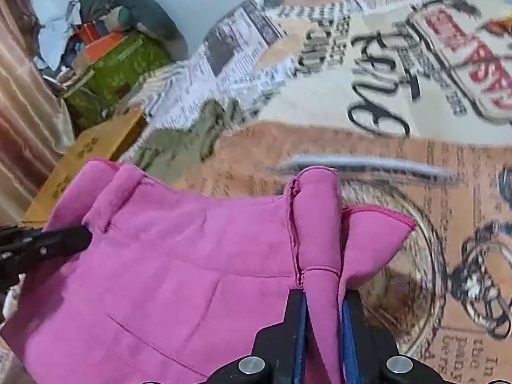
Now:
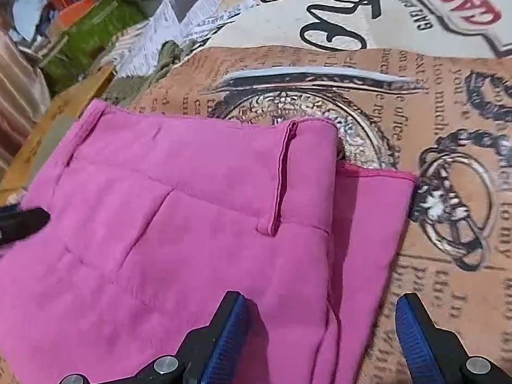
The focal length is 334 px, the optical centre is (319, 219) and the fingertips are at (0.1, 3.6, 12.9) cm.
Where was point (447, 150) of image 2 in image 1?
[483, 239]
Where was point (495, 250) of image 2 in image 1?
out of view
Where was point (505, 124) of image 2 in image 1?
out of view
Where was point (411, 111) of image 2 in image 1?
[454, 204]
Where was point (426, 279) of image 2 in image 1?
[466, 347]
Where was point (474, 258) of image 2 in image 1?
[503, 329]
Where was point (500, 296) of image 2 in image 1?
out of view
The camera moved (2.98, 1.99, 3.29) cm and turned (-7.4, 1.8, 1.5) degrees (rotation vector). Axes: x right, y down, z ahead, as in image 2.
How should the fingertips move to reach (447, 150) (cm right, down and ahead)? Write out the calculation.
Same point in image 1: (483, 239)
Lens distortion: too large to triangulate
Depth ≈ 15.3 cm
Right of the camera ≈ 6.3 cm
Down from the camera ≈ -3.4 cm
Offset = (right, down, depth) - fingertips = (6.3, -3.4, 15.3) - (0.1, 3.6, 12.9) = (6.2, -7.0, 2.4) cm
Between the fingers? no
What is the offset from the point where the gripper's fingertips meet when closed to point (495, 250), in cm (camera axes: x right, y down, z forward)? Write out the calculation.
Same point in image 1: out of view, so can't triangulate
Depth ≈ 12.6 cm
Right of the camera ≈ 7.4 cm
Down from the camera ≈ 1.3 cm
Offset = (right, down, depth) - fingertips = (7.4, 1.3, 12.6) - (0.1, 3.6, 12.9) = (7.3, -2.3, -0.3) cm
Between the fingers? no
